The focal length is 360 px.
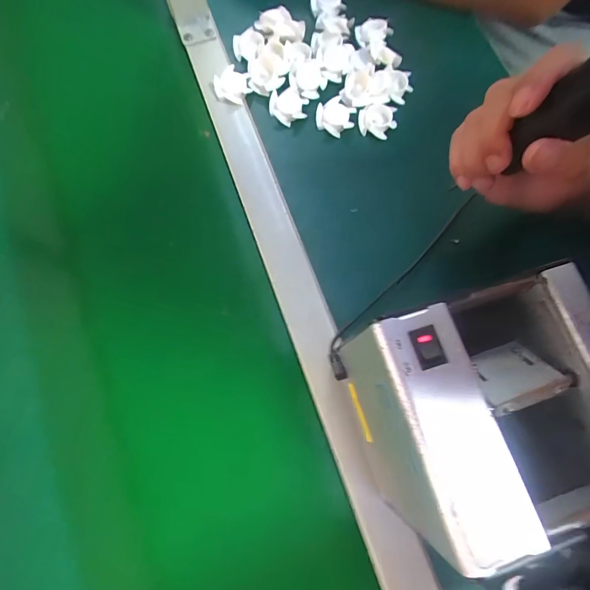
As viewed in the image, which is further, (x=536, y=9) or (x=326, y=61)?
(x=536, y=9)

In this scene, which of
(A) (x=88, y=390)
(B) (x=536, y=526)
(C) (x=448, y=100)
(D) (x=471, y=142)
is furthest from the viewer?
(A) (x=88, y=390)

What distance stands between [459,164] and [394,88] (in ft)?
0.59

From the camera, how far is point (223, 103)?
39.5 centimetres

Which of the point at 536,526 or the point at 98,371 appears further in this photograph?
the point at 98,371

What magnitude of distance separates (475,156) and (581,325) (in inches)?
5.01

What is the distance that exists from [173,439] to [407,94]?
0.66 m

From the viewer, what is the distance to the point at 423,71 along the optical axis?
40.8cm

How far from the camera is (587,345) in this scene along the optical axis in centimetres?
19.1

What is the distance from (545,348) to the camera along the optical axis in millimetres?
221

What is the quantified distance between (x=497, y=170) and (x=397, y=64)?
229mm

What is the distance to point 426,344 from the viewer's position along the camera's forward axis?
186mm

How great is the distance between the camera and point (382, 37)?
401 millimetres

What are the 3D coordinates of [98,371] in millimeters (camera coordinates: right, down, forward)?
(-364, 141, 676)

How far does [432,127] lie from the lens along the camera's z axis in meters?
0.43

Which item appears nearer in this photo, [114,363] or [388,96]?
[388,96]

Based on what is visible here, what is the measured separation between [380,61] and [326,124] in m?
0.09

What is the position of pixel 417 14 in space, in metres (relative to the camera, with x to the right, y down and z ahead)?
(0.134, -0.307, 0.399)

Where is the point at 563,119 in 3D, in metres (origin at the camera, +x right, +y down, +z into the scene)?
(0.152, -0.100, 0.207)

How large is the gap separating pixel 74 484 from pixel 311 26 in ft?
2.36

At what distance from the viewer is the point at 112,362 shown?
2.310ft

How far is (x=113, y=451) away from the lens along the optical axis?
61.8 cm

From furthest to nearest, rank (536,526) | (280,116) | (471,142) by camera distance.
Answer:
(280,116)
(471,142)
(536,526)
